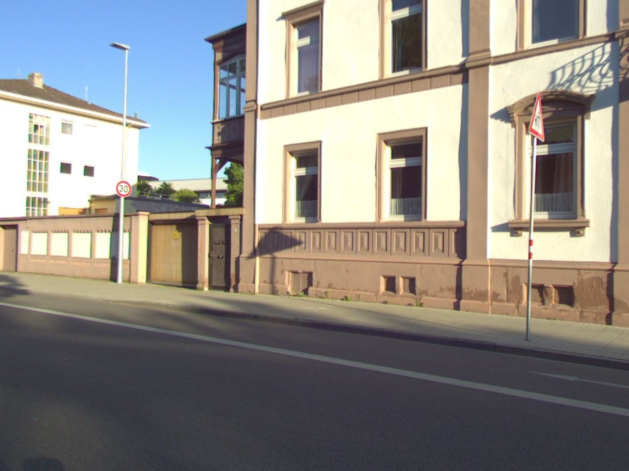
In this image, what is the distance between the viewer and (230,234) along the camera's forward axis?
52.5 feet

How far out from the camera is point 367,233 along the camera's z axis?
12940 mm

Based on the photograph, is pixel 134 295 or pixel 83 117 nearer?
pixel 134 295

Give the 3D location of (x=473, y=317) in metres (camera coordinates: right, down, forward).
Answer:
(3.25, 1.62, 10.32)

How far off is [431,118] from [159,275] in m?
11.6

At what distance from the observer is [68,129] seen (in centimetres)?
3744

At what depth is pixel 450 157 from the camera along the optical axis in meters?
11.6

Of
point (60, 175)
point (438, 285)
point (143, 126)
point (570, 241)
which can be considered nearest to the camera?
point (570, 241)

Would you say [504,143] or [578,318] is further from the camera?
[504,143]

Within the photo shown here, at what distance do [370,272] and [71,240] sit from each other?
15.0 m

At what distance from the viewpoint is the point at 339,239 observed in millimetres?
13493

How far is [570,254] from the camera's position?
9883mm

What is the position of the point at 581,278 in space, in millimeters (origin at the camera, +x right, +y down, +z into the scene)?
(5149, 812, 9674)

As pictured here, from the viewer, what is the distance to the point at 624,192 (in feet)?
30.4

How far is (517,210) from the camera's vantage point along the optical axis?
10.6 metres

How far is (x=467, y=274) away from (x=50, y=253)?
19.3m

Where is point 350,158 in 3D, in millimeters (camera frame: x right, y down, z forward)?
(934, -1927, 13290)

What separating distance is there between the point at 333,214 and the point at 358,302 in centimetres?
236

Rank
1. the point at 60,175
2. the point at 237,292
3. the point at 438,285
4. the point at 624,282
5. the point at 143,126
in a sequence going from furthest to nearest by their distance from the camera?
the point at 143,126
the point at 60,175
the point at 237,292
the point at 438,285
the point at 624,282

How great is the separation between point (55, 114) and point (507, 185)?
34.0 metres

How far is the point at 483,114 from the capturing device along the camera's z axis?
1102cm

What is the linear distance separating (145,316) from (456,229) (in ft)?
23.3

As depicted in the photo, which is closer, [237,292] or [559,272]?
[559,272]
